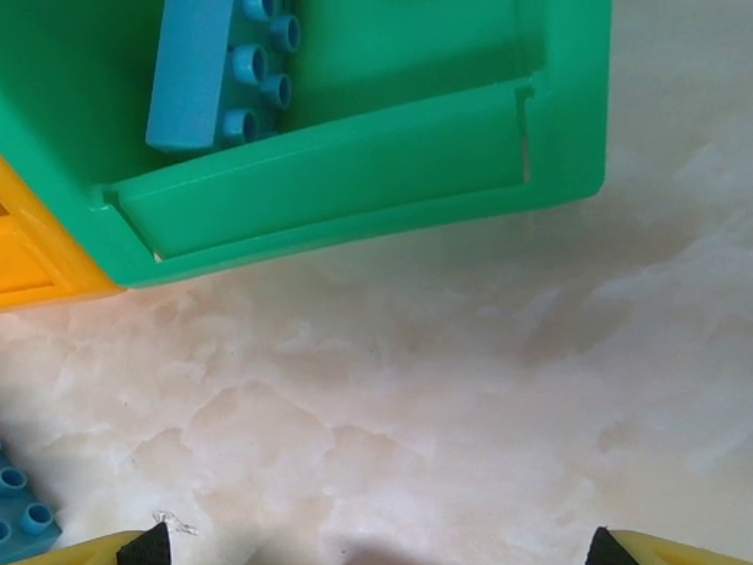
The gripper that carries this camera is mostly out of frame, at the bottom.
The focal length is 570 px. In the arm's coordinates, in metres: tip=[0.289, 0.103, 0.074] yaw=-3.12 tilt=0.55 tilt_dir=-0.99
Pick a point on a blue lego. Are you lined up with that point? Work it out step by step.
Blue lego: at (222, 85)
Going straight down, the gripper lands at: (447, 475)
Offset right in the image ≈ -0.047 m
Offset up in the image ≈ 0.098 m
Image right, in the arm's axes = (cos(yaw), sin(yaw)) = (cos(-3.12), sin(-3.12)) = (-1.000, -0.022)
Image up, in the arm's axes = (-sin(yaw), cos(yaw)) = (0.022, -1.000)
Move = offset right * image right + offset up * image up = -0.047 * (-1.000, -0.022) + 0.098 * (0.022, -1.000) = (0.049, -0.097) m
Goal = tip + move = (0.289, 0.103) + (0.049, -0.097) = (0.338, 0.006) m
Distance to move = sqrt(0.049^2 + (-0.097)^2) = 0.109 m
Lined up (within 0.02 m)? 0.109 >= 0.02, so no
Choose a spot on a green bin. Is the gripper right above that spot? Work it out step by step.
Green bin: at (447, 107)
Going straight down, the gripper lands at: (447, 475)
Offset right in the image ≈ 0.008 m
Offset up in the image ≈ 0.083 m
Image right, in the arm's axes = (cos(yaw), sin(yaw)) = (cos(-3.12), sin(-3.12)) = (-1.000, -0.022)
Image up, in the arm's axes = (-sin(yaw), cos(yaw)) = (0.022, -1.000)
Move = offset right * image right + offset up * image up = 0.008 * (-1.000, -0.022) + 0.083 * (0.022, -1.000) = (-0.006, -0.083) m
Goal = tip + move = (0.289, 0.103) + (-0.006, -0.083) = (0.283, 0.020) m
Distance to move = sqrt((-0.006)^2 + (-0.083)^2) = 0.083 m
Lined up (within 0.02 m)? 0.083 >= 0.02, so no
